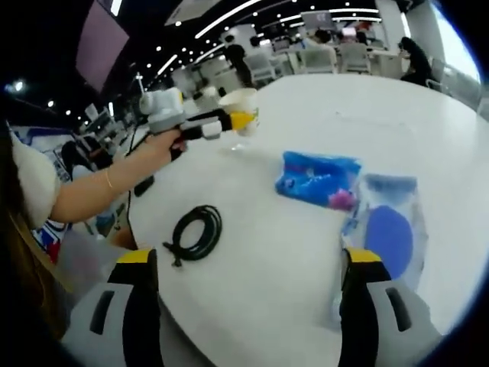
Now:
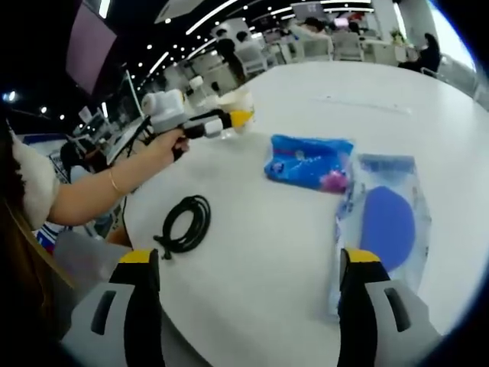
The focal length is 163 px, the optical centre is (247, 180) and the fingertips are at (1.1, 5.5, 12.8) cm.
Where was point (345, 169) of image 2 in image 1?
[352, 188]
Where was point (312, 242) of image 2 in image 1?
[319, 256]
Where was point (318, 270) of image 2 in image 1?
[322, 281]
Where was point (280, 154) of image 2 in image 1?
[291, 171]
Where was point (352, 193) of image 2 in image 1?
[357, 211]
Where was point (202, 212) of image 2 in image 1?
[214, 223]
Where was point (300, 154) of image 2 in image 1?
[310, 172]
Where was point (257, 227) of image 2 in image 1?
[267, 240]
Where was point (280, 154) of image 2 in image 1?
[291, 170]
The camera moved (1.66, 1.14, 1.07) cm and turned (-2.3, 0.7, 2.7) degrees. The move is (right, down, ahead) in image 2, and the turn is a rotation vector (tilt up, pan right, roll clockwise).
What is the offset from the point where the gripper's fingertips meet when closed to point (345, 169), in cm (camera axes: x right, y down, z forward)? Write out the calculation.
In image 1: (352, 188)
Lens distortion: too large to triangulate
Depth ~ 18.4 cm
Right of the camera ~ 12.7 cm
Down from the camera ~ -1.4 cm
Offset = (right, down, depth) - fingertips = (12.7, -1.4, 18.4) - (1.1, 5.5, 12.8) = (11.6, -6.9, 5.6) cm
Would closing now pinch that exact spot? no
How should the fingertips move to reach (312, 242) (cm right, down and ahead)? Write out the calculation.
In image 1: (319, 256)
Lens distortion: too large to triangulate
Depth ~ 16.7 cm
Right of the camera ~ 7.5 cm
Down from the camera ~ 7.2 cm
Offset = (right, down, depth) - fingertips = (7.5, 7.2, 16.7) - (1.1, 5.5, 12.8) = (6.4, 1.7, 3.9) cm
Would closing now pinch that exact spot? no
